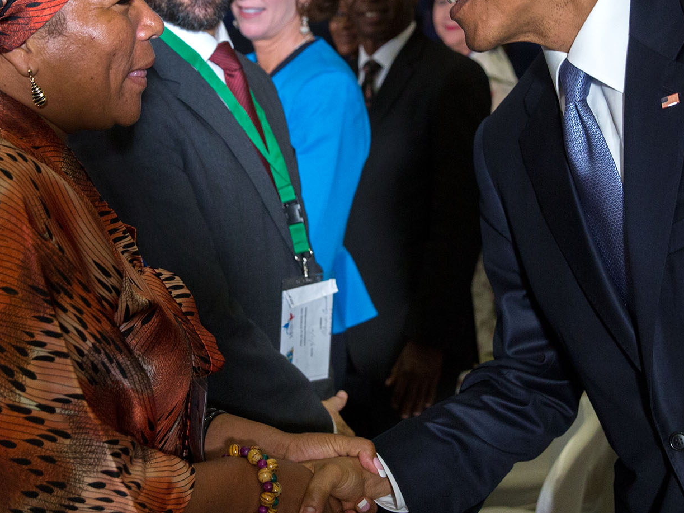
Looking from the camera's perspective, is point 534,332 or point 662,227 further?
point 534,332

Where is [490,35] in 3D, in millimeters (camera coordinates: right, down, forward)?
(214, -320, 1534)

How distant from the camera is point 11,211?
1.08 m

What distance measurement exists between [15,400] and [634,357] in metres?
0.81

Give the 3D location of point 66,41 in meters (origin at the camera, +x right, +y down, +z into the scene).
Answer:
(-0.34, -0.26, 1.28)

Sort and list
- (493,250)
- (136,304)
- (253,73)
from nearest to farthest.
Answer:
(136,304) < (493,250) < (253,73)

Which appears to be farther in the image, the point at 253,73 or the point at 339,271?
the point at 339,271

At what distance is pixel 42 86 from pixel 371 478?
86 cm

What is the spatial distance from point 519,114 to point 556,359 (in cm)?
43

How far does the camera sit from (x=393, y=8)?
3.57 metres

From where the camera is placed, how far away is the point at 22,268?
1.07 meters

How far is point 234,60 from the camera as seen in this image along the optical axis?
7.27ft

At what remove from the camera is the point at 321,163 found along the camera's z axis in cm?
267

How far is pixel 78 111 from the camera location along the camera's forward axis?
1328 millimetres

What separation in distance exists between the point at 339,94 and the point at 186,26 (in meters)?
0.77

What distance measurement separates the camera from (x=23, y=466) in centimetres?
105

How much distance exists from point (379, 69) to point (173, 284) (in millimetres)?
2189

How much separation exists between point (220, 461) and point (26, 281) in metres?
0.43

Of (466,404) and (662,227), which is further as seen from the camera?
(466,404)

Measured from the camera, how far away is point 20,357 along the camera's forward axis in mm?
1047

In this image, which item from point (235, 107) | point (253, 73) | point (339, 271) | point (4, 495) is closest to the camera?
point (4, 495)

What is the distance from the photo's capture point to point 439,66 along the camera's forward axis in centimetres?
327

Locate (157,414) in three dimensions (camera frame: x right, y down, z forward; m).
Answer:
(-0.23, 0.20, 1.34)
